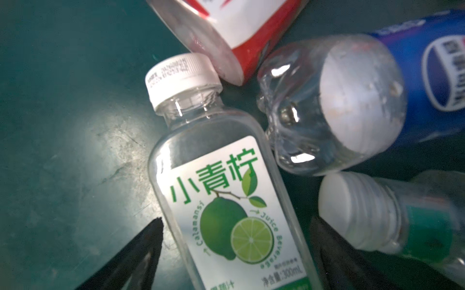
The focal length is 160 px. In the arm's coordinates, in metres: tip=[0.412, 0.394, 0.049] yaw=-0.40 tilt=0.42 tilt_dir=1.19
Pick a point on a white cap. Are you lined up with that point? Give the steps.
White cap: pixel (186, 71)
Where the gripper would land: (231, 227)
Error right in the image ≈ -0.021 m
Error up in the image ≈ 0.079 m
Image right, in the arm's axes = (cos(yaw), sin(yaw)) = (cos(-0.40), sin(-0.40)) = (0.921, -0.389)
Image up, in the arm's axes = (-sin(yaw), cos(yaw)) = (0.389, 0.921)
Move = error right · image right + error up · image up = -0.021 · (0.921, -0.389) + 0.079 · (0.389, 0.921) = (0.011, 0.081) m
New position = tip + move = (0.412, 0.394) + (0.011, 0.081) = (0.423, 0.475) m
Length of the move = √(0.011² + 0.081²) = 0.082 m
Lined up (within 0.02 m)? 0.082 ≥ 0.02, so no
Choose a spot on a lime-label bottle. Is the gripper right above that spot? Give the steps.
Lime-label bottle: pixel (218, 186)
Where the gripper would land: (231, 227)
Error right in the image ≈ -0.006 m
Error up in the image ≈ 0.028 m
Image right, in the arm's axes = (cos(yaw), sin(yaw)) = (cos(-0.40), sin(-0.40)) = (0.921, -0.389)
Image up, in the arm's axes = (-sin(yaw), cos(yaw)) = (0.389, 0.921)
Move = error right · image right + error up · image up = -0.006 · (0.921, -0.389) + 0.028 · (0.389, 0.921) = (0.005, 0.028) m
New position = tip + move = (0.412, 0.394) + (0.005, 0.028) = (0.417, 0.422) m
Length of the move = √(0.005² + 0.028²) = 0.028 m
Lined up (within 0.02 m)? 0.028 ≥ 0.02, so no
